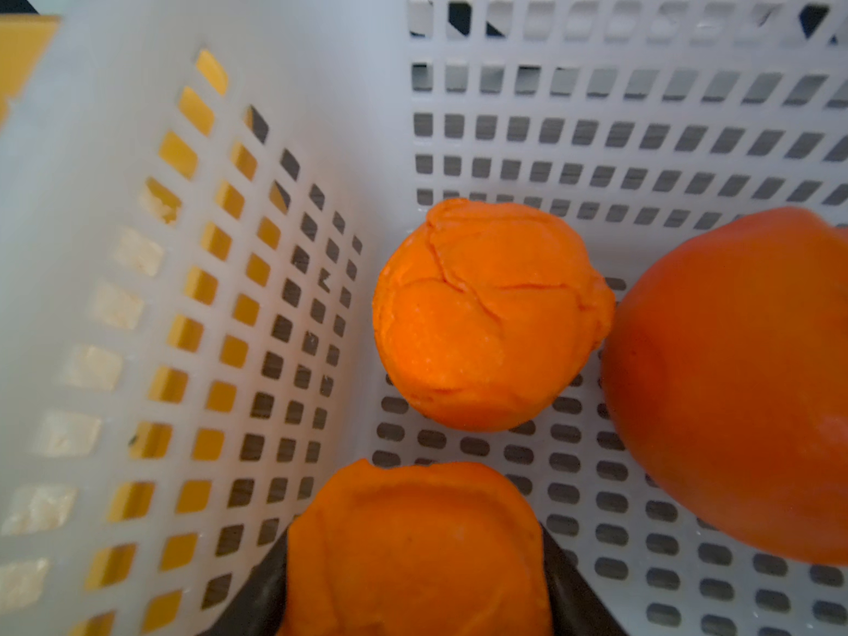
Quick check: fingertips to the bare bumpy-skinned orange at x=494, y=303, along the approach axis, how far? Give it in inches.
About 0.7 inches.
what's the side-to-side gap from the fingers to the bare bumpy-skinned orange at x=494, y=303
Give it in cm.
1.7 centimetres right.
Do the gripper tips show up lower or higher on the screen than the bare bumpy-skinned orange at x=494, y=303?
Lower.
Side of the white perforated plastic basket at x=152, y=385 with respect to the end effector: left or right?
Left.
